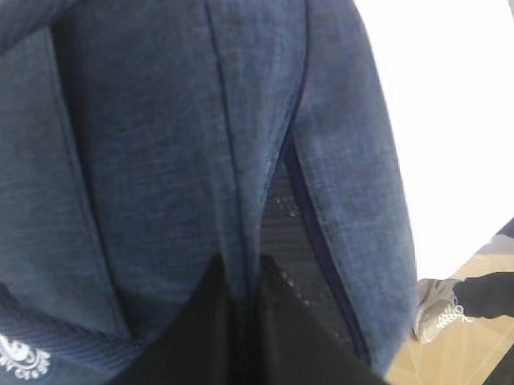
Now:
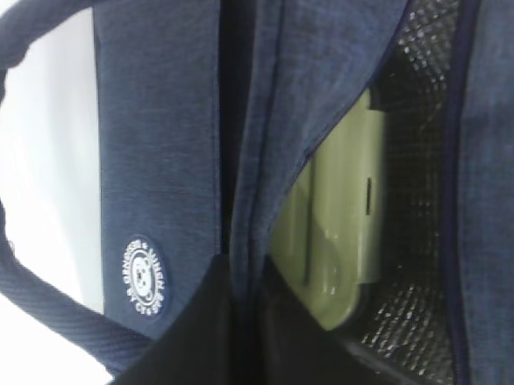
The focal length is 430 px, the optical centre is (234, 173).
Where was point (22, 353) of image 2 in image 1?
out of view
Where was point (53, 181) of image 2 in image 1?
out of view
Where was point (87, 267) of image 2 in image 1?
out of view
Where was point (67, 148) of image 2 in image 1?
out of view
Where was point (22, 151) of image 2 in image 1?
out of view
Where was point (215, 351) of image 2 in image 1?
on the gripper
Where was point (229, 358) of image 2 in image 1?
on the gripper
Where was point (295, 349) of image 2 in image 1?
on the gripper
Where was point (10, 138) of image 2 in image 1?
out of view
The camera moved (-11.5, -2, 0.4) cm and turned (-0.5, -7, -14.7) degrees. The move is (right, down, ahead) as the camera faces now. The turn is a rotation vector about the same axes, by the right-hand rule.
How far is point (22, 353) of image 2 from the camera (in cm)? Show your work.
Same point in image 1: out of view, so can't triangulate
Estimated depth ≈ 25.6 cm
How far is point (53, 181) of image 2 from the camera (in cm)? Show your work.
Same point in image 1: out of view, so can't triangulate
Estimated depth ≈ 26.0 cm
